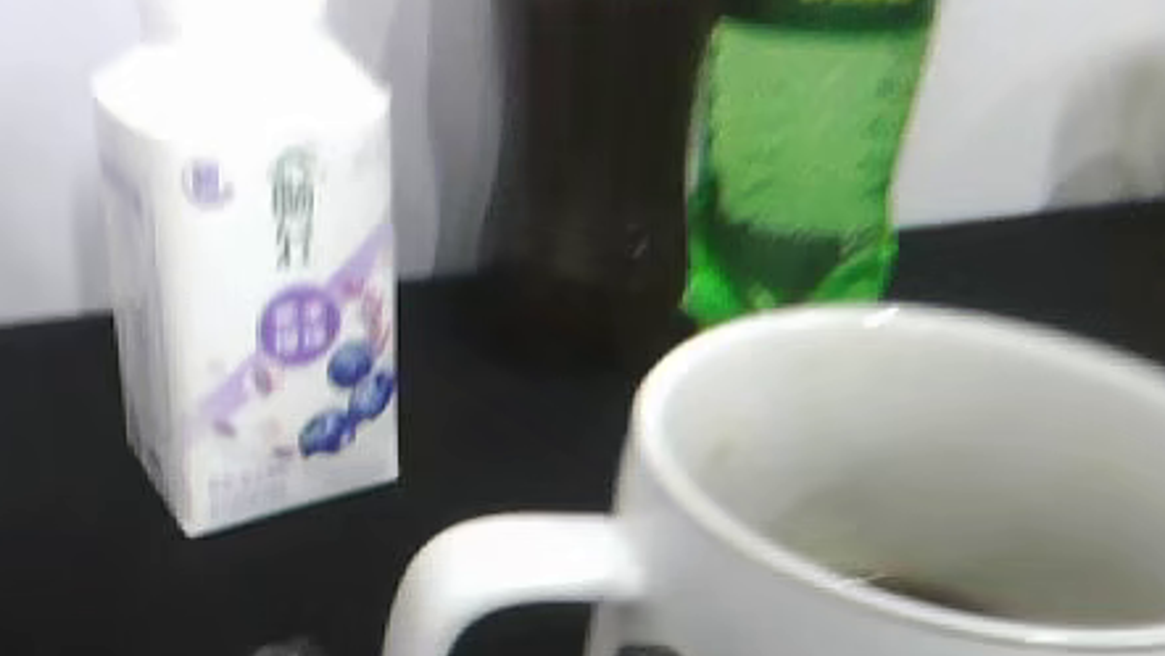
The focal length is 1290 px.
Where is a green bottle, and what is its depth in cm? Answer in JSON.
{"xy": [818, 46], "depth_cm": 33.6}
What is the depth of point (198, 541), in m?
0.288
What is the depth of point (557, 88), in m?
0.334
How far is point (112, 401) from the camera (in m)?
0.343
